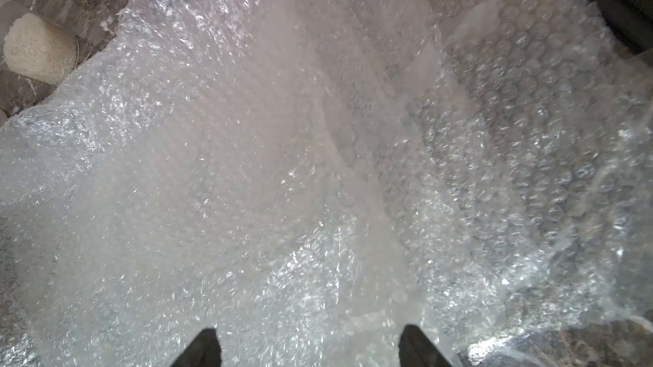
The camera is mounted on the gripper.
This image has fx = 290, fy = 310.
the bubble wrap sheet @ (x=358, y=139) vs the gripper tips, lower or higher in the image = higher
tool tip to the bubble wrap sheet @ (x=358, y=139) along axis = 12.6 cm
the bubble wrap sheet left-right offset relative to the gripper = right by 3.2 cm
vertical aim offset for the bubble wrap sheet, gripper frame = up by 2.0 cm
